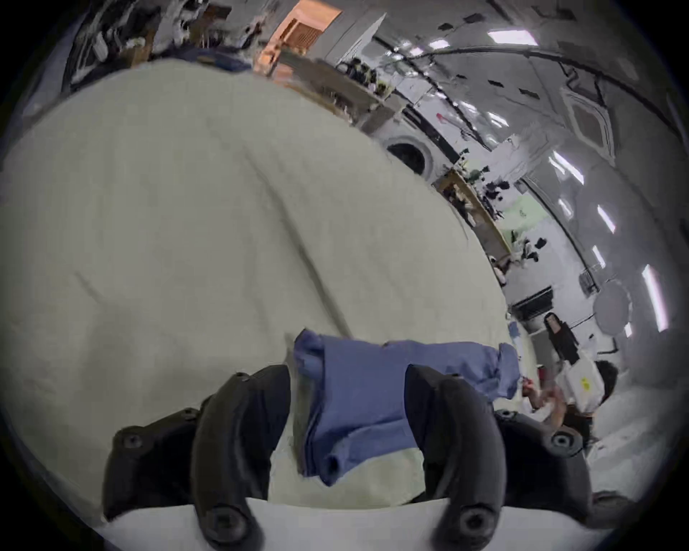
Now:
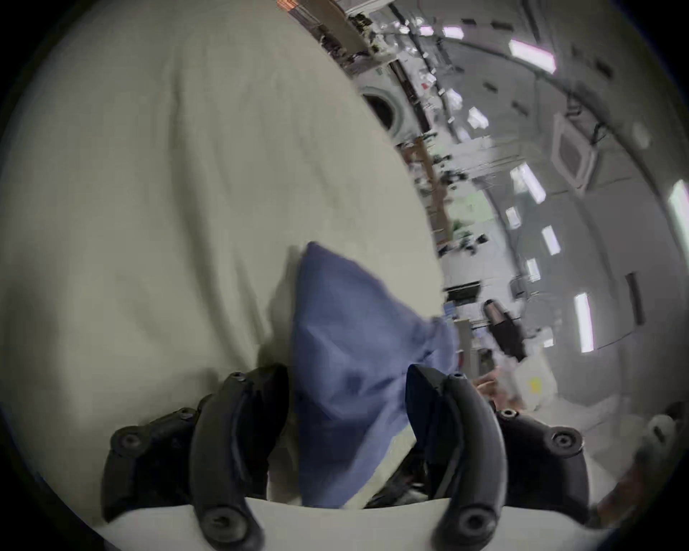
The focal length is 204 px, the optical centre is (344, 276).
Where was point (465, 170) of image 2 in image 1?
[505, 176]
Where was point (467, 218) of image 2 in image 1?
[521, 225]
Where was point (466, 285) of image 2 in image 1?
[537, 295]
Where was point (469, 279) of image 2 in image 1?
[539, 287]
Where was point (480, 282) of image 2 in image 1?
[550, 287]
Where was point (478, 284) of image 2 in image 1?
[549, 290]
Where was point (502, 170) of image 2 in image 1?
[538, 163]
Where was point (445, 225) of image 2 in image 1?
[500, 240]
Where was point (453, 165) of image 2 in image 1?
[493, 176]
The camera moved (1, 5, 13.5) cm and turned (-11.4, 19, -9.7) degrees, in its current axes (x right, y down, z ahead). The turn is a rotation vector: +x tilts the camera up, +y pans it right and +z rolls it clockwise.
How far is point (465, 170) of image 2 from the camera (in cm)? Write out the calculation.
Match in image 1: (505, 176)
Lens distortion: too large to triangulate
Depth by eye ≈ 550.1 cm
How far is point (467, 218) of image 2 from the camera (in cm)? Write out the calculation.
Match in image 1: (521, 225)
Lens distortion: too large to triangulate
Depth by eye ≈ 460.4 cm
